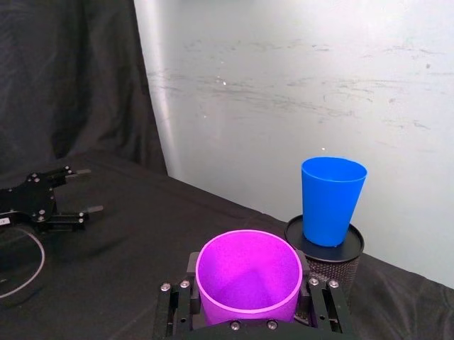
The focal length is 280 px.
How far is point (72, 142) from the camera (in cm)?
79.9
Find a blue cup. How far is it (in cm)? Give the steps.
Position in the image: (342, 175)
Endpoints: (334, 157), (334, 246)
Size in pixels = 246 - 157 = 89 px
Real size: about 9.5 cm
Depth = focal length * real size / size in pixels = 280 * 9.5 / 89 = 29.9 cm
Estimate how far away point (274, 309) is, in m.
0.118
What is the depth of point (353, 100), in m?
0.633
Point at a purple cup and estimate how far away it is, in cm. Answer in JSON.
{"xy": [248, 269], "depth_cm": 16.6}
